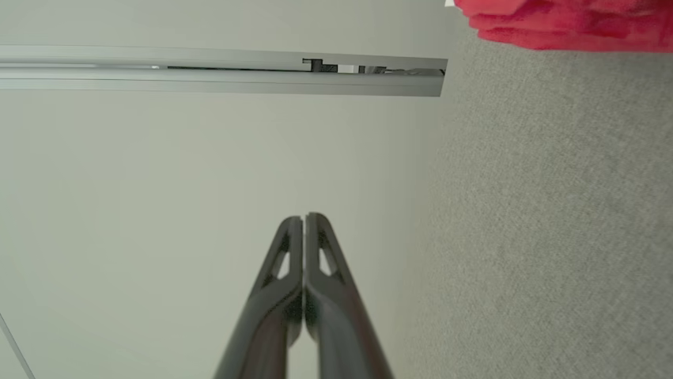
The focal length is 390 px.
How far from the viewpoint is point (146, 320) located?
87.6 centimetres

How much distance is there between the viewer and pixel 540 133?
213 mm

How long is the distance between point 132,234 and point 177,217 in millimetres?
108

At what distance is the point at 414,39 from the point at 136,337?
35.16 inches

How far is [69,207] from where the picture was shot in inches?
29.26

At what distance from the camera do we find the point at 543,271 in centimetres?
21.4

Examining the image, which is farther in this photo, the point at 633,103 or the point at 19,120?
the point at 19,120

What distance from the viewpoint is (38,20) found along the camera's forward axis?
602 mm

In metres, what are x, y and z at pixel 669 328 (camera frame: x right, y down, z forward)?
(0.114, 0.048, 0.139)

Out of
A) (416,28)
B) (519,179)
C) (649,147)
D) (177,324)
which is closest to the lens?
(649,147)

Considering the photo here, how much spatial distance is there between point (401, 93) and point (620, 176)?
0.56 metres

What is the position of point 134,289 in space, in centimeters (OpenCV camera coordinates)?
(-45.5, 22.5, 83.8)

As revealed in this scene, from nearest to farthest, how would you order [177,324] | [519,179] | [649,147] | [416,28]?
[649,147] → [519,179] → [416,28] → [177,324]

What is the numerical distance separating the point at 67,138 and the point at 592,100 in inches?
31.52

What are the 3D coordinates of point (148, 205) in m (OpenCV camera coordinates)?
(-0.381, 0.032, 0.758)

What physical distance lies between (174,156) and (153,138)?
51 millimetres

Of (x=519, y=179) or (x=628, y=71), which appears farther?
(x=519, y=179)

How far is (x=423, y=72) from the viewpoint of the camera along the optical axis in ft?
2.25

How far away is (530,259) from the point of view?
0.749ft

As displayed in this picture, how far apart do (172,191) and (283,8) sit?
40.1cm

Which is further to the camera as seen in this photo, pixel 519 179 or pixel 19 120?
pixel 19 120

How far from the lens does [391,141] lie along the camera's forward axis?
733 mm

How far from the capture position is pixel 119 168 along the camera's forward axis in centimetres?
72.1
